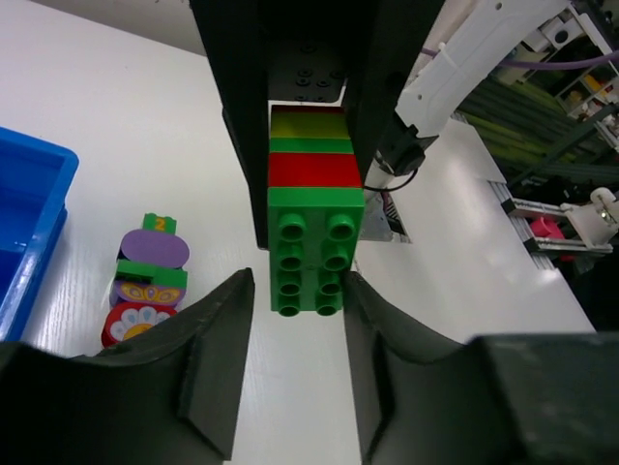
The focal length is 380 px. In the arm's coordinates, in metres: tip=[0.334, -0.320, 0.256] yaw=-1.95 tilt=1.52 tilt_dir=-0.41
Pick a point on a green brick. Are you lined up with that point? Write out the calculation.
Green brick: at (314, 222)
Going straight down, the gripper lands at: (296, 280)
Gap right in the image: about -0.008 m (measured parallel to the ground, though from here the point appears right of the landing spot)
Gap up in the image: about 0.003 m
Image right, in the arm's axes = (cos(yaw), sin(yaw)) = (cos(-1.95), sin(-1.95)) = (-0.370, -0.929)
Image up, in the arm's axes = (-sin(yaw), cos(yaw)) = (0.929, -0.370)
Move = gap right * image right + gap up * image up = -0.008 * (-0.370, -0.929) + 0.003 * (0.929, -0.370) = (0.006, 0.006) m
New position = tip + move = (0.334, -0.320) + (0.006, 0.006) = (0.340, -0.314) m
Length of the move = sqrt(0.006^2 + 0.006^2) = 0.008 m
Lined up (within 0.02 m)? 0.008 < 0.02, so yes
